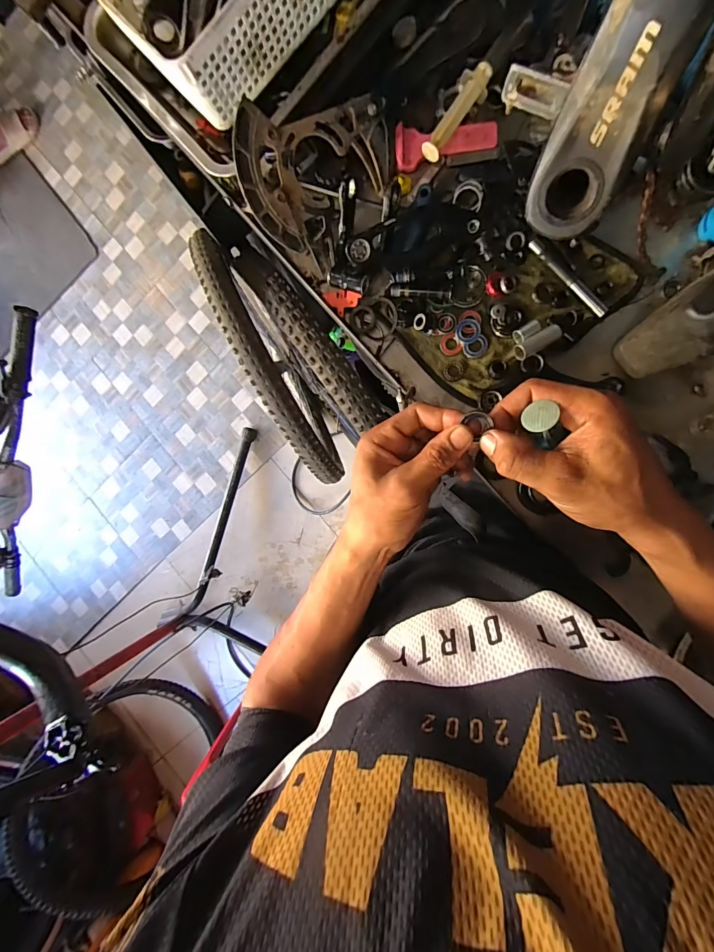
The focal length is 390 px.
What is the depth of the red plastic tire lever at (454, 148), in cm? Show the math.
Opposite edges: (394, 148), (497, 146)
Real span across the view ≈ 12.5 cm
Span in pixels = √((497 − 394)² + (148 − 146)²) = 103 px
Depth = focal length × real span ÷ span in pixels = 390 × 12.5 ÷ 103 = 47.3 cm
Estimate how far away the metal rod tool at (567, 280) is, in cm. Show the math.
Opposite edges: (531, 240), (606, 315)
Real span across the view ≈ 12.6 cm
Span in pixels = √((606 − 531)² + (315 − 240)²) = 106 px
Depth = focal length × real span ÷ span in pixels = 390 × 12.6 ÷ 106 = 46.4 cm
